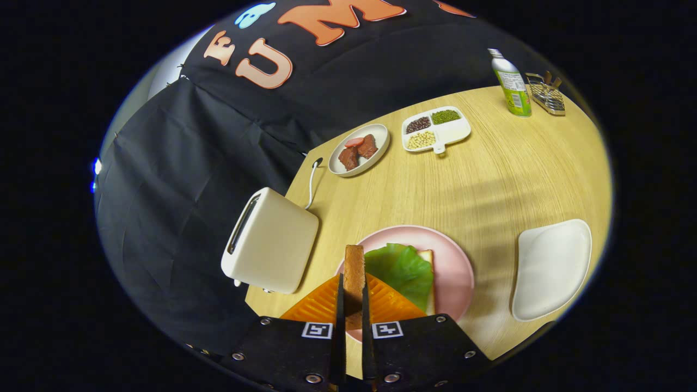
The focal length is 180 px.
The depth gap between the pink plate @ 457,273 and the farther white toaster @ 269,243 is 12.5 centimeters.
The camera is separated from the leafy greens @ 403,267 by 20.7 centimeters.
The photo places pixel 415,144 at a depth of 35.1 centimeters.
